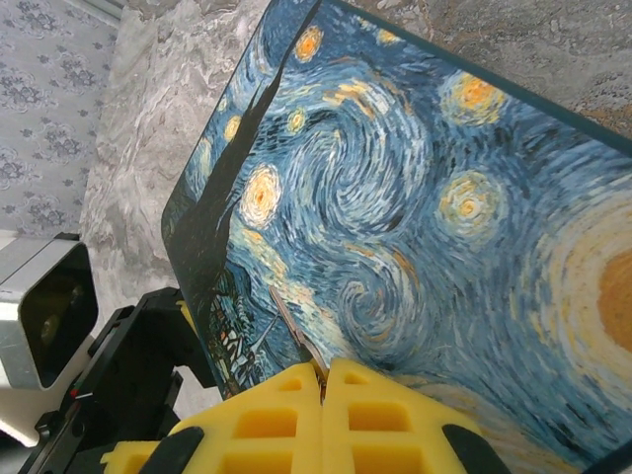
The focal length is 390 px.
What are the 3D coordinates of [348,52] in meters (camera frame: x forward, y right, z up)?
(0.117, 0.009, 0.056)

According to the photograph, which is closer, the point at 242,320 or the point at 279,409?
the point at 279,409

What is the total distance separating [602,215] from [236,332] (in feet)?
0.361

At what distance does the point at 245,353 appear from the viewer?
129 mm

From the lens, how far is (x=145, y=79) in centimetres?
47.0

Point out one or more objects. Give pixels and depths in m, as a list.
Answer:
- key (295, 332): 0.115 m

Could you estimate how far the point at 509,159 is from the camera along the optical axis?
8.0cm

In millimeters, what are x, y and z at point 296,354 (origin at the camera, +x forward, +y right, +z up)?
(114, -6, -34)

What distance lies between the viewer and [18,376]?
0.134 meters

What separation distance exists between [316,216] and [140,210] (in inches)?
13.77

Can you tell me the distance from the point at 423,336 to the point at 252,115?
4.11 inches

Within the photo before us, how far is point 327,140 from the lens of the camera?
0.387ft

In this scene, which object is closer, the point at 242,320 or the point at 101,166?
the point at 242,320

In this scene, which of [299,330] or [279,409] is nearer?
[279,409]

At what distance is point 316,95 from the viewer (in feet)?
0.406

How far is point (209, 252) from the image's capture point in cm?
15.5

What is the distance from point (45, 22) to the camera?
58.2cm

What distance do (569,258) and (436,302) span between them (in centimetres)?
2.8
